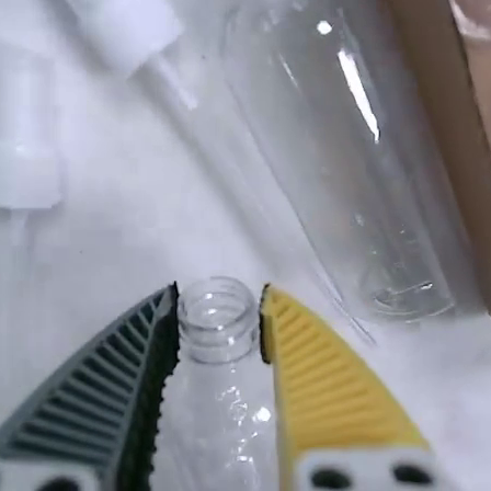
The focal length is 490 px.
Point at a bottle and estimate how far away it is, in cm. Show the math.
Position in the image: (320, 80)
Edges: (270, 165), (420, 105)
Span in the image = √((420 - 270)² + (165 - 105)²) = 162 px
Physical span ≈ 4.9 cm
Depth = focal length × physical span / span in the image = 490 × 4.9 / 162 = 14.8 cm
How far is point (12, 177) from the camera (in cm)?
15.2
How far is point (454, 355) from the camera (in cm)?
19.9
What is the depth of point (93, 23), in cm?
13.1
